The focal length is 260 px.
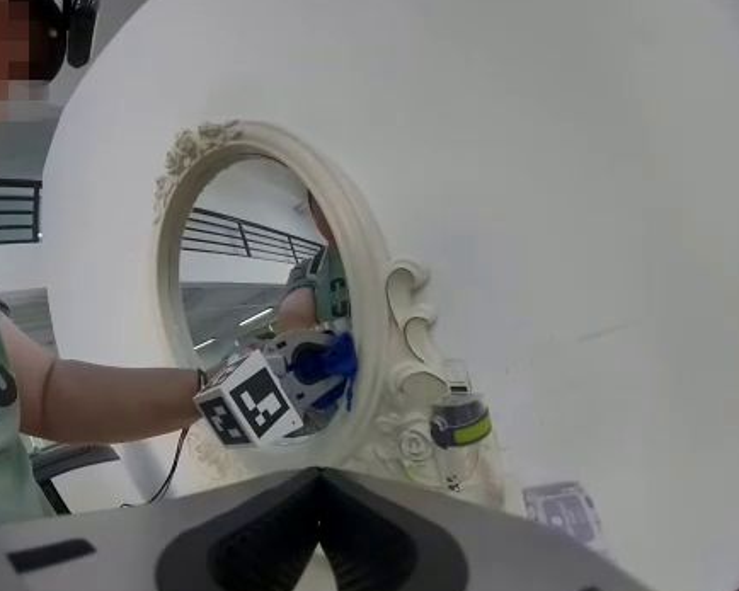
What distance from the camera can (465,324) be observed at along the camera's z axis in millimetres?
312

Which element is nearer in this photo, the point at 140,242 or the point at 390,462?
the point at 390,462

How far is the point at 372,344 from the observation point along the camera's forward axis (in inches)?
12.14

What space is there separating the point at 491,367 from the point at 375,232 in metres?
0.217

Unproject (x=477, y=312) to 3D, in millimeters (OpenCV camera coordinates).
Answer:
(130, 18, 309)

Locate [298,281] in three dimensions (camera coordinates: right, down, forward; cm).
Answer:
(-10.8, -2.3, 39.3)

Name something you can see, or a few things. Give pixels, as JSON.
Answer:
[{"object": "small printed paper slip", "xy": [557, 510]}, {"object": "round white worktop", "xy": [622, 164]}]

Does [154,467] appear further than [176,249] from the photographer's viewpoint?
Yes

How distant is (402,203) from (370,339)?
0.174 metres

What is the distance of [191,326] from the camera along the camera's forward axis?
46.9 cm

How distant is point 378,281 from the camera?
0.307 metres

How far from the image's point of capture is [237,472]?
40.4 centimetres

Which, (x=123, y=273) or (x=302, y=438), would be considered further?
(x=123, y=273)

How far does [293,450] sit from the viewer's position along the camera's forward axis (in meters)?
0.368

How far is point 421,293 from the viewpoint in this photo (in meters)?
0.325

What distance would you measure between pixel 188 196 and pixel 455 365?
0.554 m

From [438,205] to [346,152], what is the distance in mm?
142

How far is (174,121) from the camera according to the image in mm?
448
